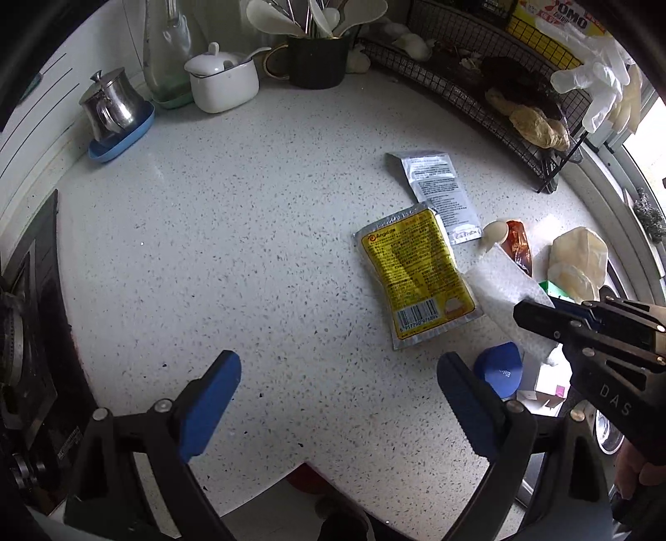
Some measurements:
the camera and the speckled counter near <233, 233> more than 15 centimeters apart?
Yep
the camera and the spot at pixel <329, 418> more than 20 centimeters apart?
Nope
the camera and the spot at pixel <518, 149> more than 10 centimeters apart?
Yep
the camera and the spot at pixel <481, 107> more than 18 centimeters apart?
Yep
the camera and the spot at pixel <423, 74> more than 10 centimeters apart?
Yep
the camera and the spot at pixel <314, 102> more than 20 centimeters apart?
Yep
